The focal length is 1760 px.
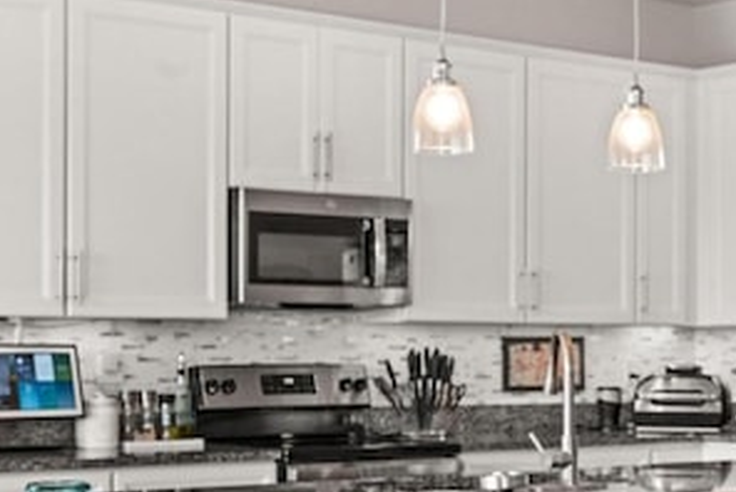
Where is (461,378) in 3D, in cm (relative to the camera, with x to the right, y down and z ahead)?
(38, 54, 709)

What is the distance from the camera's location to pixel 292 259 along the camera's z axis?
6.24 meters

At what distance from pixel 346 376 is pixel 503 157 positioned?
1.06 metres

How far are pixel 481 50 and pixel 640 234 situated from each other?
1.09 metres

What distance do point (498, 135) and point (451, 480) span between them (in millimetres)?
2602

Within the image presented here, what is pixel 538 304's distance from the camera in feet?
22.7

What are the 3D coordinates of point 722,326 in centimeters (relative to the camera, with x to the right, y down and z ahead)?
(151, 34, 743)

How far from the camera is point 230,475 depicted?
5748 millimetres

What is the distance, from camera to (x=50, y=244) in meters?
5.68

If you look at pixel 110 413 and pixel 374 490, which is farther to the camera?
pixel 110 413

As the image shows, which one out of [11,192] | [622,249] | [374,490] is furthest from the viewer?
[622,249]

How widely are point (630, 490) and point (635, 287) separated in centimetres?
317

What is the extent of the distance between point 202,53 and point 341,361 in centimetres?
137

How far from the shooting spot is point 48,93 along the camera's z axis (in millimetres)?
5726

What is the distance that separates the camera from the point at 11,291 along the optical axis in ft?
18.4

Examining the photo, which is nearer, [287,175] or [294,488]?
[294,488]

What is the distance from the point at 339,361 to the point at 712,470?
2.26 meters

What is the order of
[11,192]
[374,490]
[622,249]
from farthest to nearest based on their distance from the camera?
[622,249] > [11,192] > [374,490]

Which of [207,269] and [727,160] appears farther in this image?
[727,160]

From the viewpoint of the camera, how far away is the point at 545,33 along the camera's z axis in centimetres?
741

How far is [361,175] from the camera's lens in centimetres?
644

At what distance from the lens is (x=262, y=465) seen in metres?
5.82

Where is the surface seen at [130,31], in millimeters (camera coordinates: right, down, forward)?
(-776, -704, 5920)
